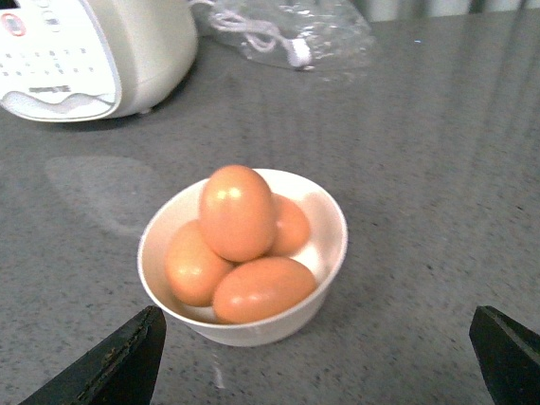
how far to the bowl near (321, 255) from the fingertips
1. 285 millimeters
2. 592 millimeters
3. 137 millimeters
3

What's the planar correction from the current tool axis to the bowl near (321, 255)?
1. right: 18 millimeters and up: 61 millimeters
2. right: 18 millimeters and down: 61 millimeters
2

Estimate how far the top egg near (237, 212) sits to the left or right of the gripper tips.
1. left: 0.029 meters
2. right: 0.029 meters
1

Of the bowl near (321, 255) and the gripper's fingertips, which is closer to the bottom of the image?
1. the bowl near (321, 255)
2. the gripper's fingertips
2

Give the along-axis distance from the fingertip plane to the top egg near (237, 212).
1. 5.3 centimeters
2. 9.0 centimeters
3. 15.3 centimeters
2

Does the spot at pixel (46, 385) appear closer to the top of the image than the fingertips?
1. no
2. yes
1

